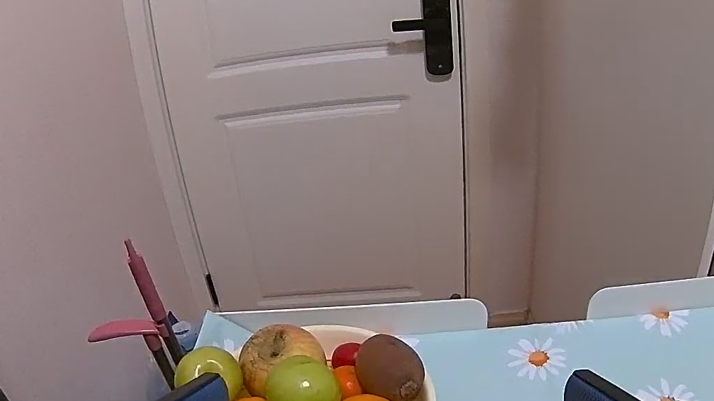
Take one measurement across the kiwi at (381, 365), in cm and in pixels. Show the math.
Physical size ≈ 5.9 cm
Endpoints: (356, 354), (424, 384)
Size in the image = √((424 - 356)² + (384 - 354)²) = 74 px
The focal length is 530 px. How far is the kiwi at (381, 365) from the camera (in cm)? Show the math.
Distance = focal length × physical size / size in the image = 530 × 5.9 / 74 = 42.3 cm
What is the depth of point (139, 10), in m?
1.081
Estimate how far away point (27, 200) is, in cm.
75.6
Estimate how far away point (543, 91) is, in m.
1.191
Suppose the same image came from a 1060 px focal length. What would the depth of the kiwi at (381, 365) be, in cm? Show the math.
Distance = focal length × physical size / size in the image = 1060 × 5.9 / 74 = 84.5 cm
